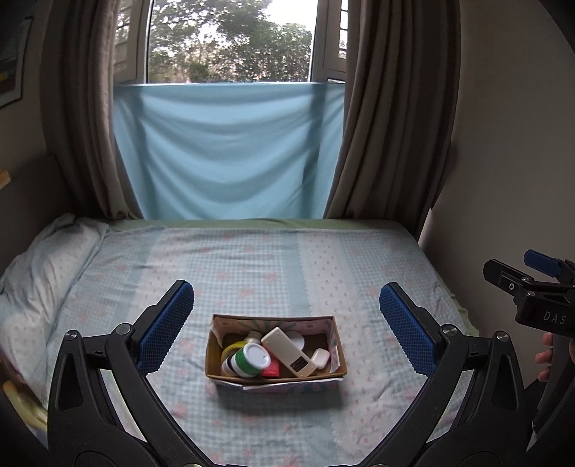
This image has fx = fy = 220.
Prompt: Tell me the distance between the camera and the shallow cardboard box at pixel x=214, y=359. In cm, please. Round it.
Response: Depth: 45 centimetres.

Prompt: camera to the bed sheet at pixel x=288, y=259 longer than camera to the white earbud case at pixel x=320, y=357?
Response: Yes

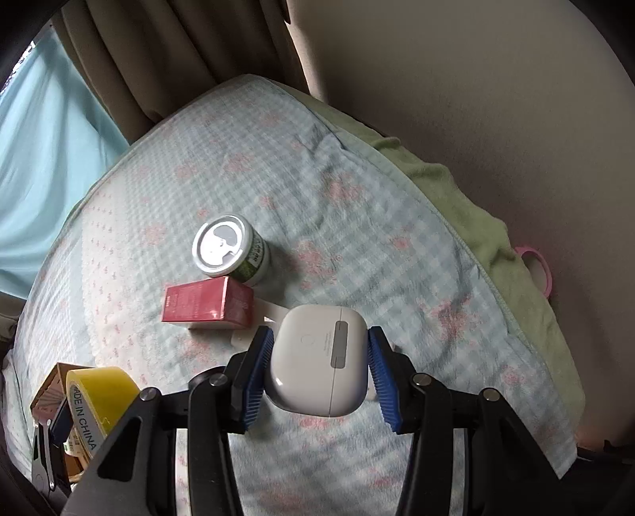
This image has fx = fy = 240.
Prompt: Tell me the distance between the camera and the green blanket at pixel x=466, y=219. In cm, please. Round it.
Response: Depth: 23 centimetres.

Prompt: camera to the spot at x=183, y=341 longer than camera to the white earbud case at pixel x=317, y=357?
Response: Yes

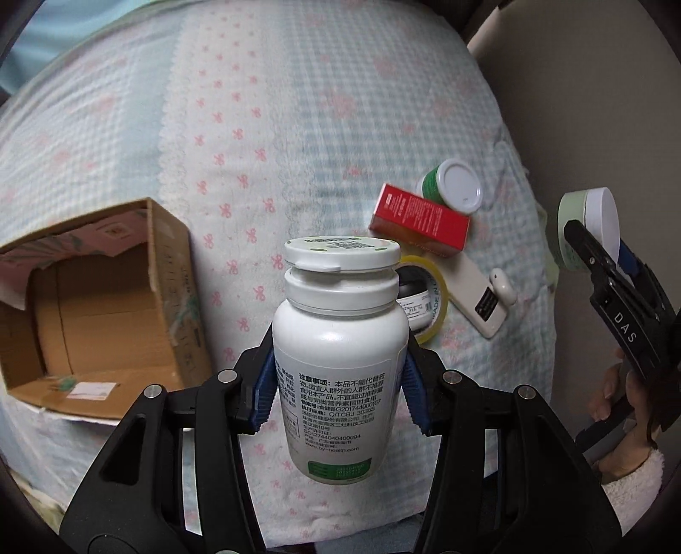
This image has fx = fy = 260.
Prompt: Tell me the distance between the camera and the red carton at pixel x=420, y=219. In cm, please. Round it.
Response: Depth: 26 centimetres.

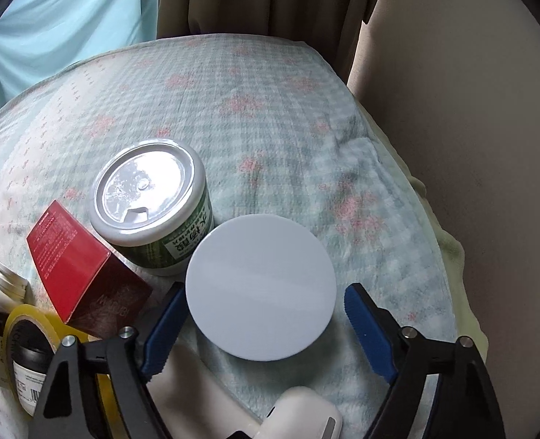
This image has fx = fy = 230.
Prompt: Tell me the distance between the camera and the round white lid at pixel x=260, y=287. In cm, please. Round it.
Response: Depth: 8 centimetres.

